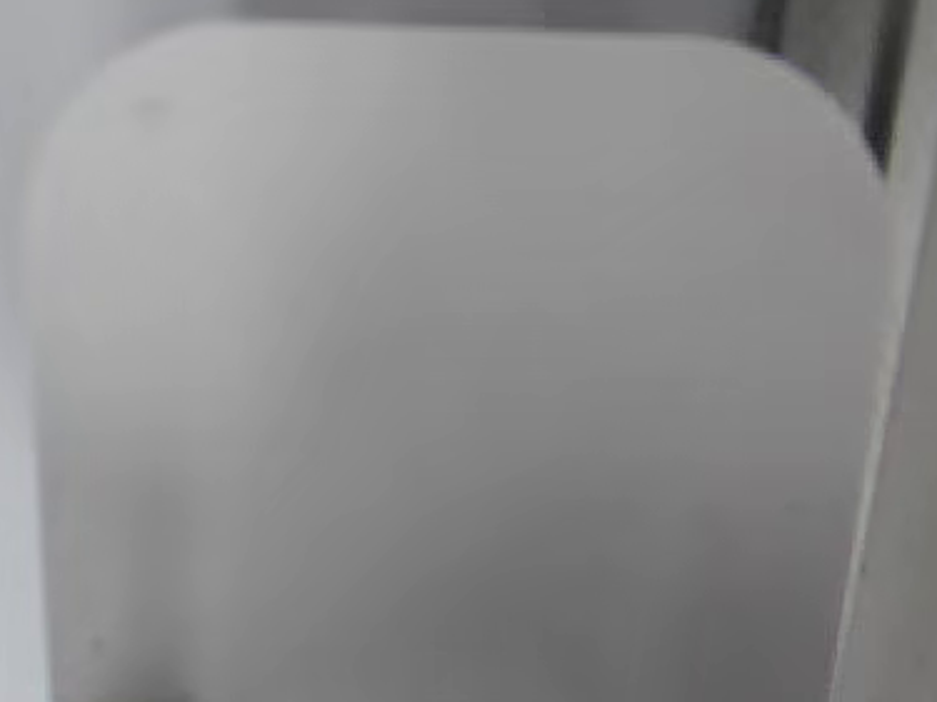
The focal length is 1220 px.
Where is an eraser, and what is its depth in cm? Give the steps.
Pixel: (451, 548)
Edges: (48, 597), (840, 597)
Apparent span = 840 - 48 = 792 px
Real span ≈ 5.9 cm
Distance from the camera = focal length × real span / apparent span = 1220 × 5.9 / 792 = 9.1 cm
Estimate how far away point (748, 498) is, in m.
0.09
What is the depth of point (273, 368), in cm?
8.7
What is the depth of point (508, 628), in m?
0.09
